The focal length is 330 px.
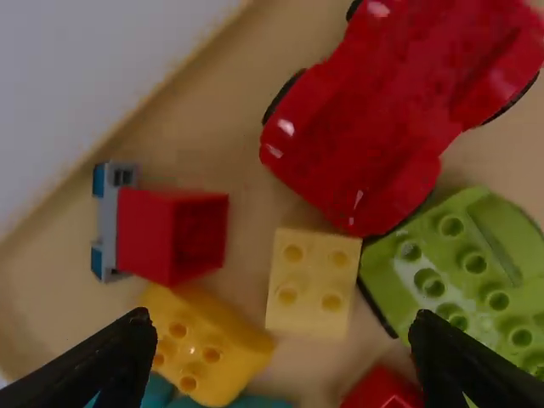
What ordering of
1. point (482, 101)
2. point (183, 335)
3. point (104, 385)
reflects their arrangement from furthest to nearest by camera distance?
point (183, 335) → point (482, 101) → point (104, 385)

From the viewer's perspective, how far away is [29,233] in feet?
0.520

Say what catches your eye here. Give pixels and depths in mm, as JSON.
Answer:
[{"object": "pale yellow two-by-two brick", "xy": [313, 282], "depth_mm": 128}, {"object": "orange-yellow brick", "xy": [206, 343], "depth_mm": 134}, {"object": "grey axle", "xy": [110, 223], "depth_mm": 134}]

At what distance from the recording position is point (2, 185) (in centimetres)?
15.7

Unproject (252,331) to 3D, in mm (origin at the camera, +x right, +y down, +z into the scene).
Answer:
(-12, 56, 148)

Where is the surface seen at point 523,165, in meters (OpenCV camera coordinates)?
(0.098, -0.017, 0.132)

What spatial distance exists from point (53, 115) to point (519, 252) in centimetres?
19.7

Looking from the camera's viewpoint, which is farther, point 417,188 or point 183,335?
point 183,335

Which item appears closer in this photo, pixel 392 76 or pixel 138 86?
pixel 392 76

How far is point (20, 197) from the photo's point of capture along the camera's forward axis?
0.157 meters

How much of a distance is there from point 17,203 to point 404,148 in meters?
0.175

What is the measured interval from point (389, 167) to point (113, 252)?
0.366 ft

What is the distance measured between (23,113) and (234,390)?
0.514 ft

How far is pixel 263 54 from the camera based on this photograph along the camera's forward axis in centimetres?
13.7

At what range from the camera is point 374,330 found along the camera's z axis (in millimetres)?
149

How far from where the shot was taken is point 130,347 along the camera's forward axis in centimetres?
8.0

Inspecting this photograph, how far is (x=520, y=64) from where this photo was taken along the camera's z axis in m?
0.104

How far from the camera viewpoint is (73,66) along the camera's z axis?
146mm
